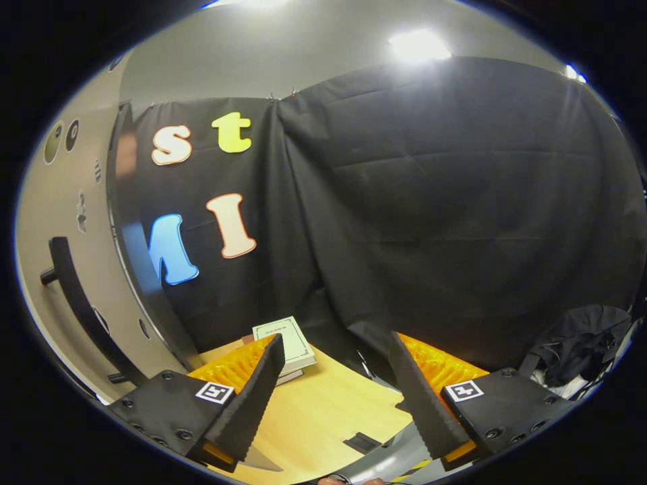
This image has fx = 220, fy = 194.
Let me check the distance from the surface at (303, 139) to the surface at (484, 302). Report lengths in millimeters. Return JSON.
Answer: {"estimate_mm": 1166}
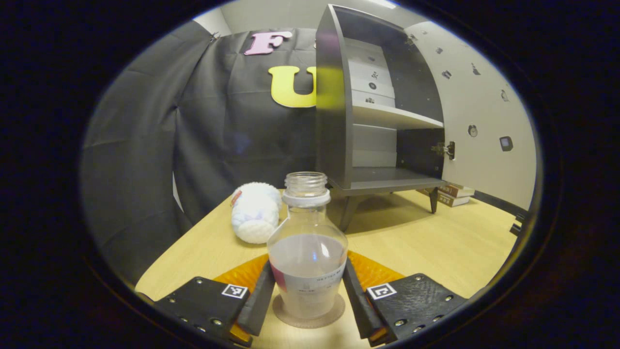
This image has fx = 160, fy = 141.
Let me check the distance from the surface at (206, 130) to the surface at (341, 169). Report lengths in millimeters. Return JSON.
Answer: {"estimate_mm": 715}
